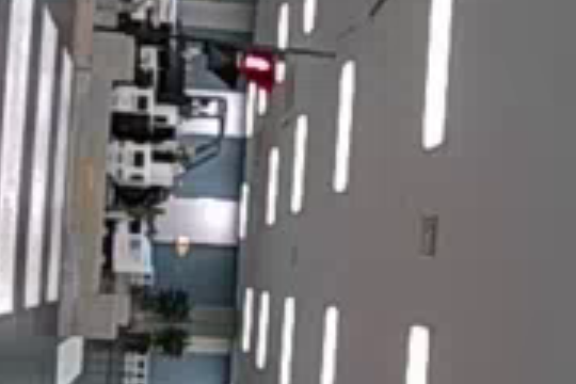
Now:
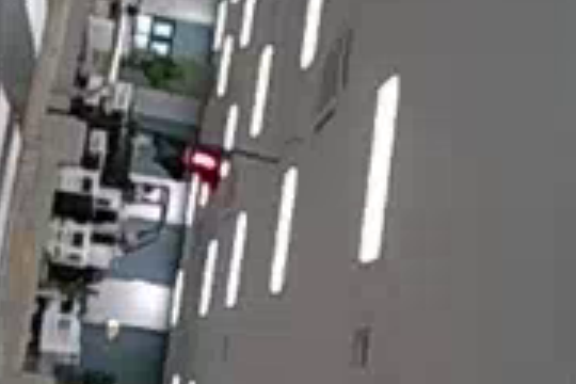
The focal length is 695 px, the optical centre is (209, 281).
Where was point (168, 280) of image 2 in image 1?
[233, 194]
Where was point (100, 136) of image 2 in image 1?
[150, 52]
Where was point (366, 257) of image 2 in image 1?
[430, 142]
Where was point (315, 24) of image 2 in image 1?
out of view
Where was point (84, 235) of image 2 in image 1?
[145, 154]
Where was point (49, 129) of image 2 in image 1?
[99, 49]
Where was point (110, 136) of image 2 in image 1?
[160, 50]
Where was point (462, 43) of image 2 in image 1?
out of view
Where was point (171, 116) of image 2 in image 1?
[221, 25]
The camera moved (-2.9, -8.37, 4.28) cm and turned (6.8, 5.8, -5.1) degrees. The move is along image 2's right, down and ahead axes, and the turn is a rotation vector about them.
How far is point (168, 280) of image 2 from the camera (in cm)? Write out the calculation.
In image 1: (233, 194)
Lens distortion: small
Corrected for the turn = (233, 194) rotated by (-6.8, -5.8, 5.1) degrees = (167, 276)
Shift in y = 276 - 280 = -4 px, too small to triangulate
Depth ≈ 1136.4 cm
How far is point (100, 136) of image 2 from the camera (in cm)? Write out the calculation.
In image 1: (150, 52)
Lens distortion: small
Corrected for the turn = (150, 52) rotated by (-6.8, -5.8, 5.1) degrees = (98, 131)
Shift in y = 131 - 136 = -5 px, too small to triangulate
Depth ≈ 795.1 cm
